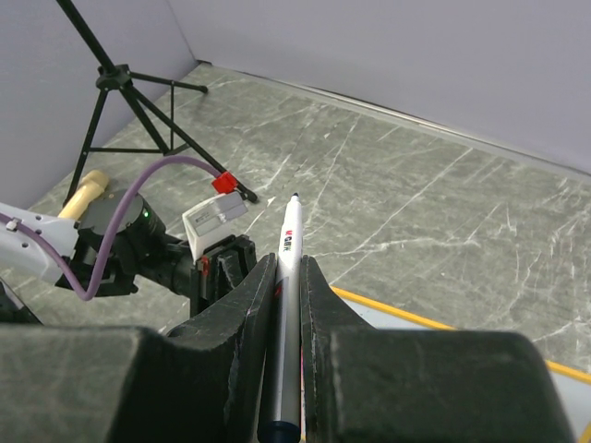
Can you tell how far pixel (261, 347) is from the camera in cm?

I'd say 9.7 centimetres.

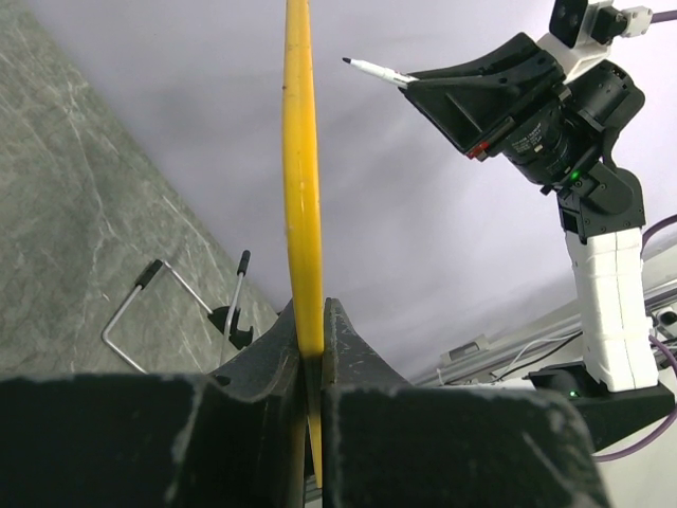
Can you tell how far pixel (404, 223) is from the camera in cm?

I'd say 72.8 centimetres.

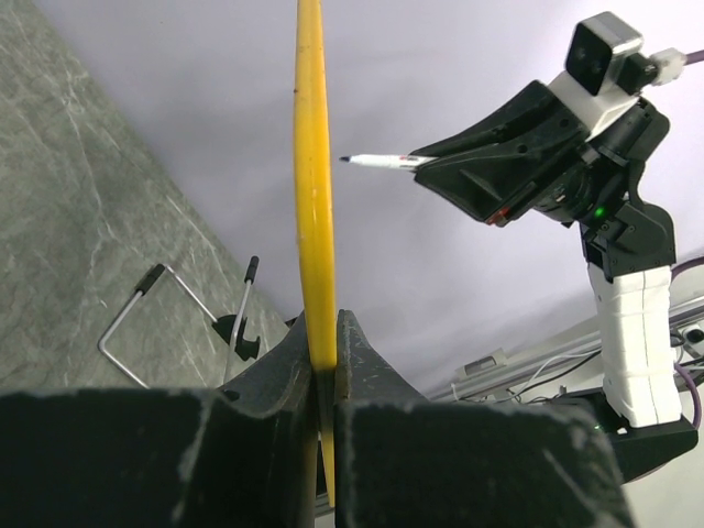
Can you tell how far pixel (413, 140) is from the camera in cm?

I'd say 63.8 centimetres.

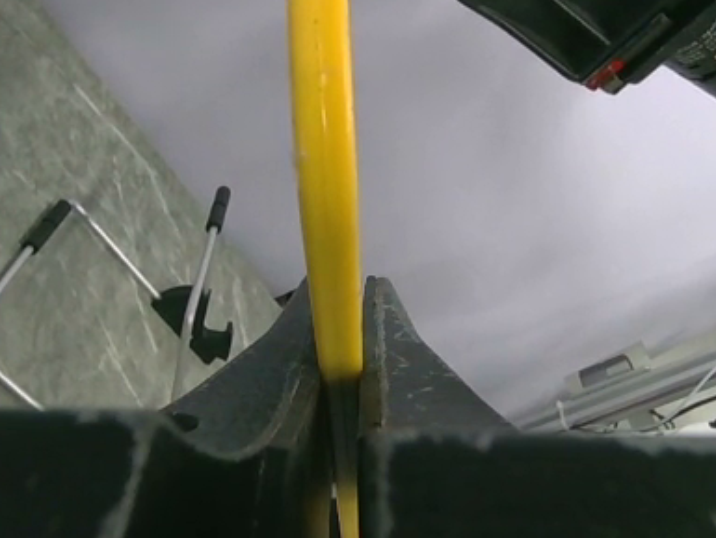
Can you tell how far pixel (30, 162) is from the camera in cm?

I'd say 50.3 centimetres.

